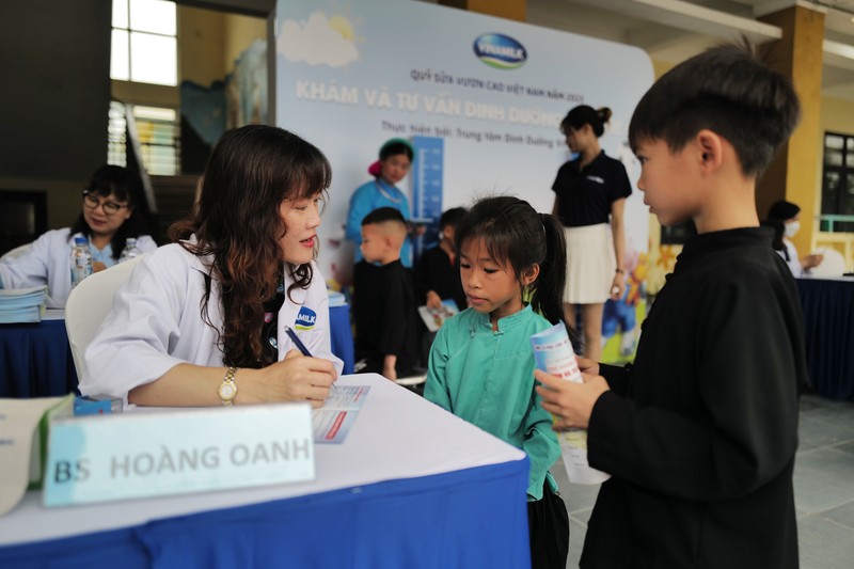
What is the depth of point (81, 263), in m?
2.508
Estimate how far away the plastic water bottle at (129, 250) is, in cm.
277.5
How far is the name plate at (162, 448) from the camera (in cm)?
62.8
